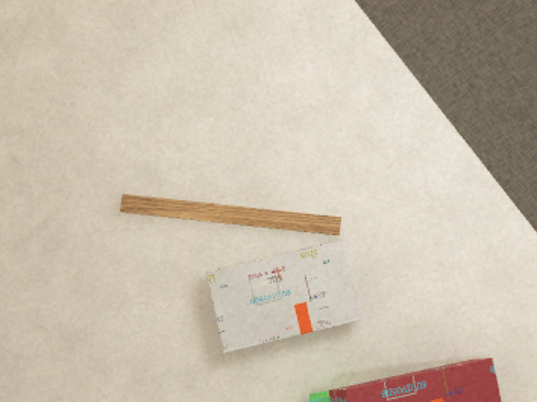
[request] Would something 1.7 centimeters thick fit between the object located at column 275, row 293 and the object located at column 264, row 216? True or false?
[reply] False
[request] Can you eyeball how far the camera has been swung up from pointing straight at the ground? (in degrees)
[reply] About 9°
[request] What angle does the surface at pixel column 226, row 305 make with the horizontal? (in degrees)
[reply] About 0°
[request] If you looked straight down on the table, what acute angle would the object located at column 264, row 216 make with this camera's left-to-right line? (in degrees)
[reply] About 7°
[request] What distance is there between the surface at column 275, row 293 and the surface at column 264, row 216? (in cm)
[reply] About 10.5 centimeters
